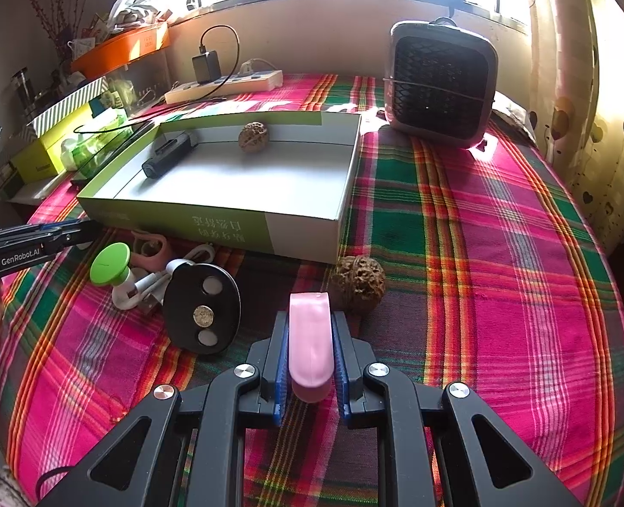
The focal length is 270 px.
Looking at the pink clip at <311, 343> and the surface at <135, 110>, what sits nearer the lens is the pink clip at <311, 343>.
Looking at the surface at <439, 446> and the surface at <137, 293>, what sits nearer the lens is the surface at <439, 446>.
Looking at the surface at <184, 284> and the surface at <328, 162>, what sits nearer the lens is the surface at <184, 284>.
